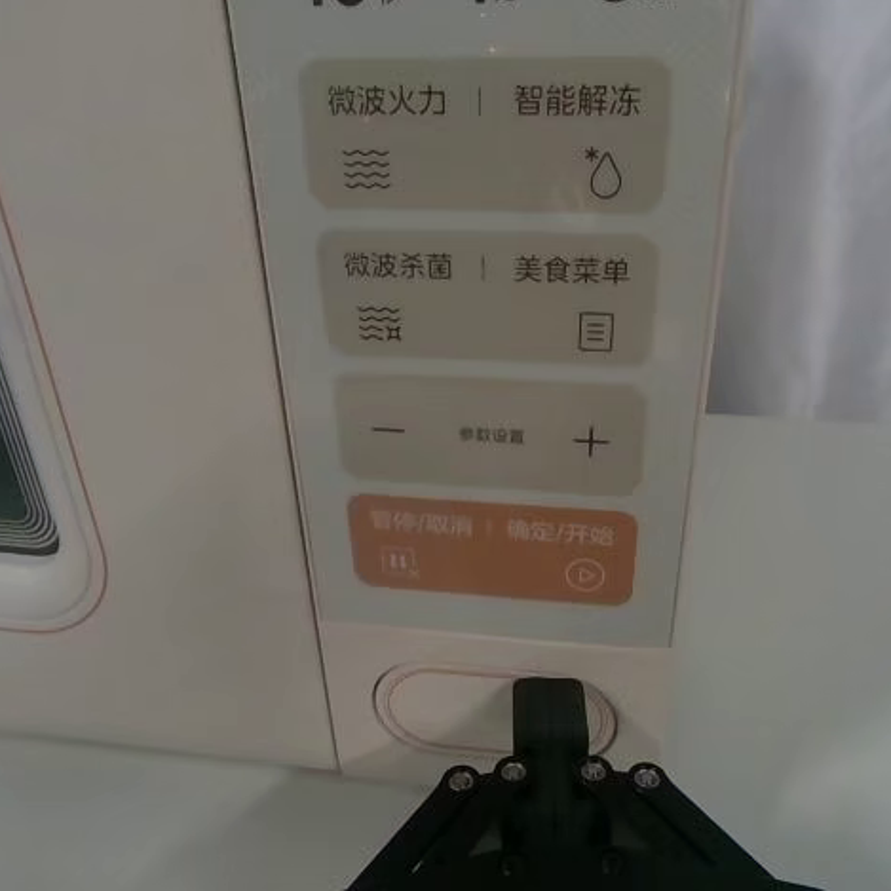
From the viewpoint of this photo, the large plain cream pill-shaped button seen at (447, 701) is 6.9 in away.
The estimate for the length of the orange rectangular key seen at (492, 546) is 2.4 in.
